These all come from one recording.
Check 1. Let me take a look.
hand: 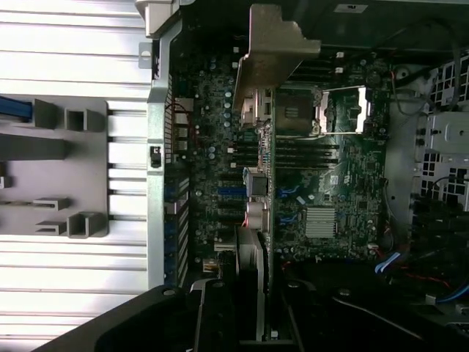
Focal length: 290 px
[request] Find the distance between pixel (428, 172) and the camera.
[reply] Approximately 419 mm
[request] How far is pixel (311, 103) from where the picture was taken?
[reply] Approximately 409 mm
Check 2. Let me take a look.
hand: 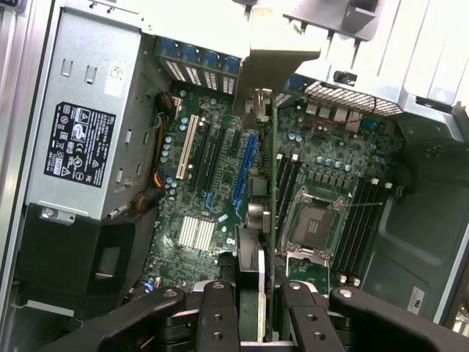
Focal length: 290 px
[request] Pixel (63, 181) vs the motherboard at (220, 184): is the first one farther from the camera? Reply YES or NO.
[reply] NO
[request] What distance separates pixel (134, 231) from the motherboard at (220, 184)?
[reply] Approximately 144 mm
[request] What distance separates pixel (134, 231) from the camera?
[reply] Approximately 286 mm
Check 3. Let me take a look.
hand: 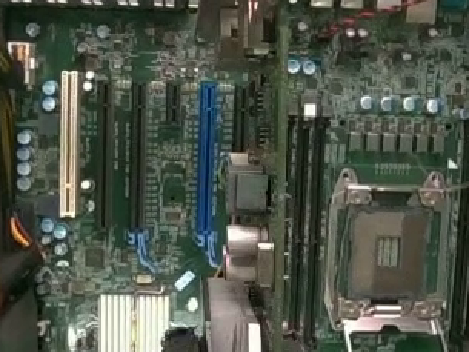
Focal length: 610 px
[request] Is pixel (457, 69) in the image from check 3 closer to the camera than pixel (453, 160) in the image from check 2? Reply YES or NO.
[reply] NO
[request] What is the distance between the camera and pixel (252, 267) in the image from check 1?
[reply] Approximately 128 mm
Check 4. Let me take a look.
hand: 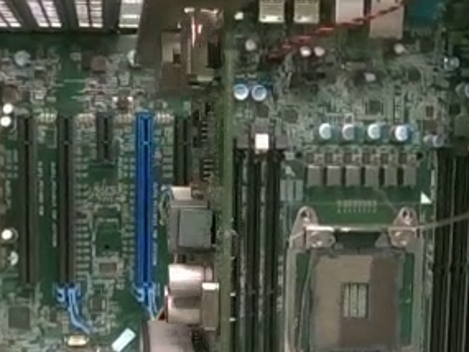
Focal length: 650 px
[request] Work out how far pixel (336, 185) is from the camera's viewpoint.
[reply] Approximately 356 mm
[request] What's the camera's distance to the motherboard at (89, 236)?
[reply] Approximately 336 mm
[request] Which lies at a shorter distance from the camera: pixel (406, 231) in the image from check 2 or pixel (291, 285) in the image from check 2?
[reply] Pixel (291, 285) in the image from check 2
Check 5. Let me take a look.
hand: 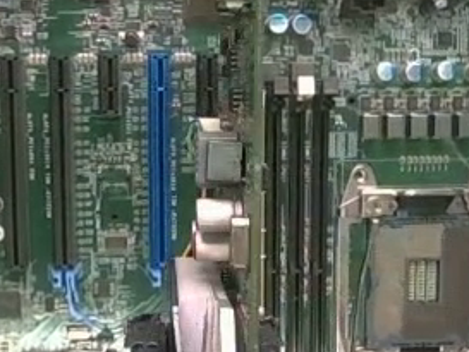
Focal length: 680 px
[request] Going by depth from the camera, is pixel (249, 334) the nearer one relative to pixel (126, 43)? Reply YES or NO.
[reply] YES
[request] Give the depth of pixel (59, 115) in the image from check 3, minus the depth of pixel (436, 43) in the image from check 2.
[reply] -55 mm
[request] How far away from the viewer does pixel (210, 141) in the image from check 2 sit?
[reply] Approximately 390 mm
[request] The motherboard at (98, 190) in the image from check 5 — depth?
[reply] Approximately 285 mm
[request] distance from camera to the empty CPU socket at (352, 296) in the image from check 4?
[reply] Approximately 364 mm
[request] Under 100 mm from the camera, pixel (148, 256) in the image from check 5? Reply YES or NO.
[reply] NO
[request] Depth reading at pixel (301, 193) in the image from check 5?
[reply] Approximately 295 mm
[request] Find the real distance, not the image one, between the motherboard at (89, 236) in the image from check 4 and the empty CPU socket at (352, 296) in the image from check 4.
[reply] Approximately 147 mm
